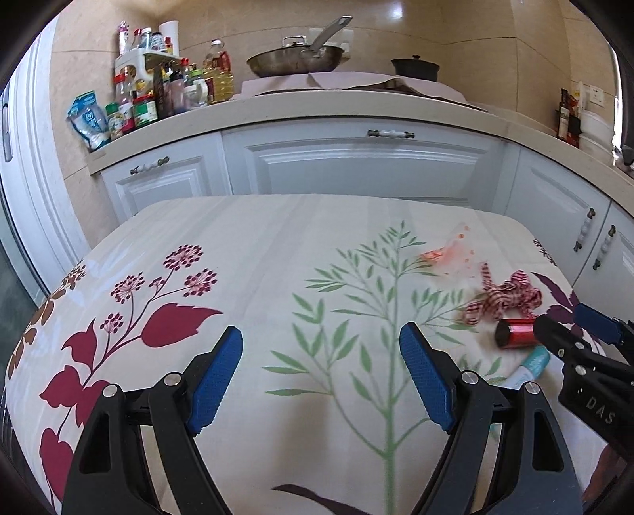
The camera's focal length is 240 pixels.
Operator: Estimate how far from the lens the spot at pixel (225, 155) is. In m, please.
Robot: Estimated at 0.505 metres.
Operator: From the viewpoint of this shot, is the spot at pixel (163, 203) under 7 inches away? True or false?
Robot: False
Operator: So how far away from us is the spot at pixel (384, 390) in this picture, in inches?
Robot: Somewhere near 5.6 inches.
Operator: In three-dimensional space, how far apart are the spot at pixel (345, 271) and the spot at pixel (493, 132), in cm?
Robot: Around 66.9 centimetres.
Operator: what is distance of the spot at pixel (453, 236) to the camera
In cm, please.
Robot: The camera is 28.5 centimetres from the spot at pixel (453, 236).
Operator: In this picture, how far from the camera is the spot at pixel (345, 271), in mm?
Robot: The camera is 239 millimetres from the spot at pixel (345, 271).
